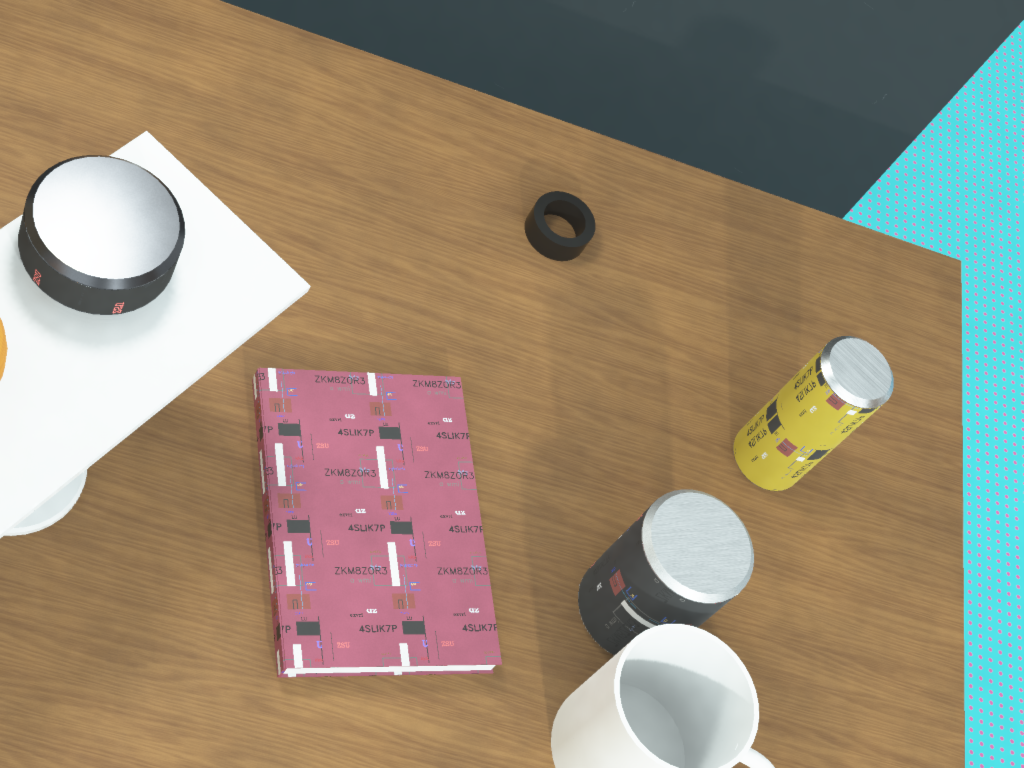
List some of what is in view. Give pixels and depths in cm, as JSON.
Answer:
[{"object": "can", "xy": [666, 569], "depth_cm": 105.9}]

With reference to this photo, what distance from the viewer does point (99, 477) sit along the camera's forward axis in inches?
42.54

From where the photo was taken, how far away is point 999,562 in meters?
2.187

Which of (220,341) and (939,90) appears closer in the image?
(220,341)

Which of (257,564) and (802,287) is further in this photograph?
(802,287)

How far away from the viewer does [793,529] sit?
1.244 metres

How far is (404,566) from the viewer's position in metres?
1.105

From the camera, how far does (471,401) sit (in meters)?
1.200

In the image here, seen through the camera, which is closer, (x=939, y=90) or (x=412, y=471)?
(x=412, y=471)

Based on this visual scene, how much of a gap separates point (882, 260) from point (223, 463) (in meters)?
0.564

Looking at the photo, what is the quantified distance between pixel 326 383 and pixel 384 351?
0.062m

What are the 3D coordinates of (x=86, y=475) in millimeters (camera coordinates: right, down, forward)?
(-254, 55, 1072)

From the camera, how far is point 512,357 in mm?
1229

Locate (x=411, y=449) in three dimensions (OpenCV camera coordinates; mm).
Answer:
(-64, 42, 1147)

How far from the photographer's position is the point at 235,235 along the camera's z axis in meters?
1.021

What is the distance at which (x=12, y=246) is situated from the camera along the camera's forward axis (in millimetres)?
968

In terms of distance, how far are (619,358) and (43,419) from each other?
46.2cm

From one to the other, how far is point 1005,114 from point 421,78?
1.494 meters
